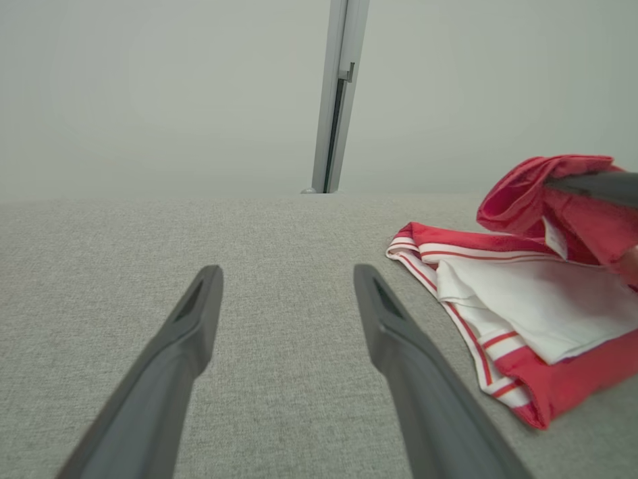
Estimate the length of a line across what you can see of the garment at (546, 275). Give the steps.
Physical size ≈ 14.7 cm
Edges: (489, 193), (620, 380)
Size in pixels = √((620 - 489)² + (380 - 193)²) = 228 px
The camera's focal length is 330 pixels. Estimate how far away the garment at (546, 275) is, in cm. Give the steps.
Depth = focal length · physical size / size in pixels = 330 · 14.7 / 228 = 21.3 cm
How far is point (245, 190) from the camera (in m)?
0.76
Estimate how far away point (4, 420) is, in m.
0.17
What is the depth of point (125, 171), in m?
0.69
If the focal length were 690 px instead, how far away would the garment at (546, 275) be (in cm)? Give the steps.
Depth = focal length · physical size / size in pixels = 690 · 14.7 / 228 = 44.5 cm
